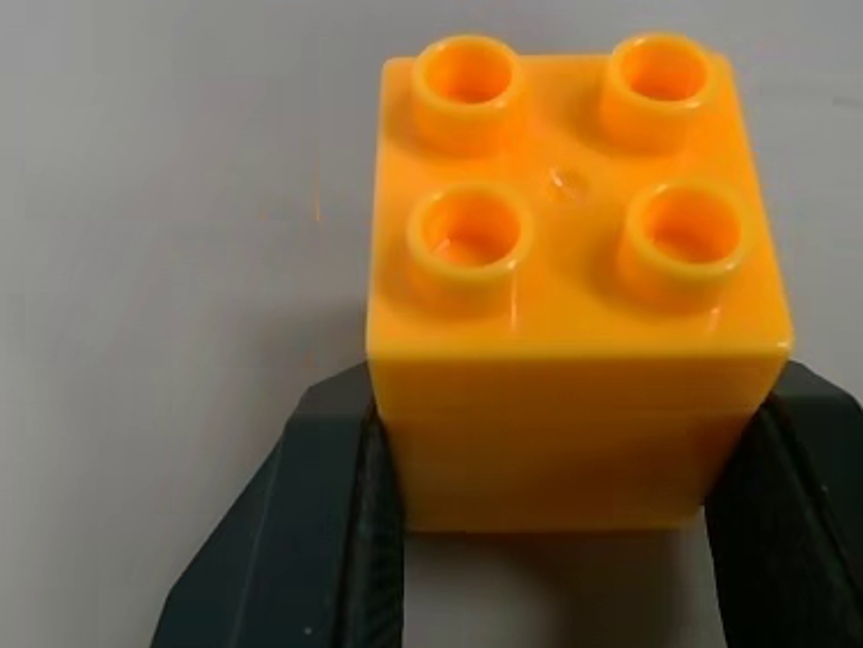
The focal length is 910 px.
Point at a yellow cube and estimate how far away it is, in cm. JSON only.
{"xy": [581, 325], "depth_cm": 7.1}
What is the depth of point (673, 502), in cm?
9.0
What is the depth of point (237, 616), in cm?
6.1
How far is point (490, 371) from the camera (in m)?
0.071
